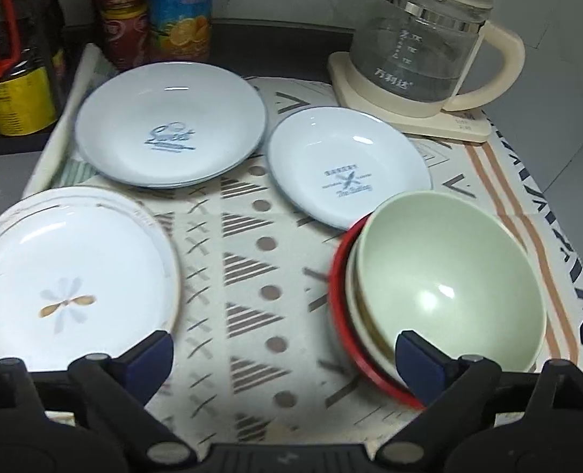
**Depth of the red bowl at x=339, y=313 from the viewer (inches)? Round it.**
10 in

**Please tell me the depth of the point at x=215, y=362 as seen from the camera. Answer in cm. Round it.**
30 cm

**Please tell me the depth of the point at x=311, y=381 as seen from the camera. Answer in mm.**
307 mm

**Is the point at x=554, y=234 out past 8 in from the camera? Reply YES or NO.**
YES

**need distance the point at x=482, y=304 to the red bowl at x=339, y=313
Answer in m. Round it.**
0.14 m

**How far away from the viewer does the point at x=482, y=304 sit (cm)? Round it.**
31 cm

